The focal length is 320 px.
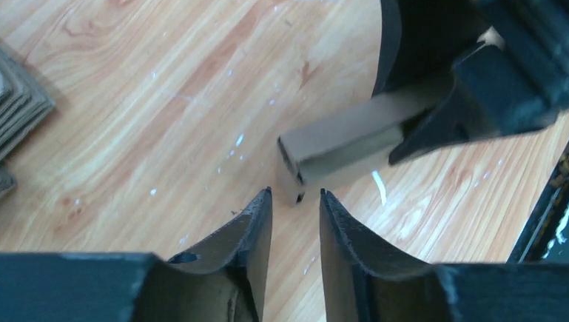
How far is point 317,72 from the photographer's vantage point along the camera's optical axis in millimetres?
252

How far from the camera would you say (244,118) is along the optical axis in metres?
0.242

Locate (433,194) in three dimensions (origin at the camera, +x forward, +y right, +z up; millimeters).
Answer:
(234, 112, -25)

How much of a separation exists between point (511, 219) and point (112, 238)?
0.289 meters

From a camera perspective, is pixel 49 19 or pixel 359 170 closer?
pixel 359 170

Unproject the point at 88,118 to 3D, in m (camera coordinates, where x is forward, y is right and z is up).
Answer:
(0.238, -0.143, 0.031)

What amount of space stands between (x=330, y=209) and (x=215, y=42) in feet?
0.627

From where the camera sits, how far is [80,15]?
0.836 feet

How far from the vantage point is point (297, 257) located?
0.729ft

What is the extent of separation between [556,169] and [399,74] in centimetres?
20.8

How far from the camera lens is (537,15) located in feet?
0.234

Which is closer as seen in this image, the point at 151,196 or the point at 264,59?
the point at 151,196

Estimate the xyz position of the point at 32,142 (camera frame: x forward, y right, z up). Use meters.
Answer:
(0.233, -0.179, 0.013)

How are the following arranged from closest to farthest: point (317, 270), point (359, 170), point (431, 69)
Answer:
point (431, 69) < point (359, 170) < point (317, 270)

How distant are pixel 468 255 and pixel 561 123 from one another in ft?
0.453

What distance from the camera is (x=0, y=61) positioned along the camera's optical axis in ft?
0.693

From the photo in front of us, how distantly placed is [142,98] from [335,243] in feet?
0.678

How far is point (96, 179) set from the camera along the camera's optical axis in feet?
0.751

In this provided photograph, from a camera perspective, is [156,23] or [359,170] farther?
[156,23]

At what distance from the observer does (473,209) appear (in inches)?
9.16

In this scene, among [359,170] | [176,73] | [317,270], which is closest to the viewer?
[359,170]

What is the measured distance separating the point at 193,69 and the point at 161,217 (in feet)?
0.369

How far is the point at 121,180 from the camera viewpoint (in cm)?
22.9
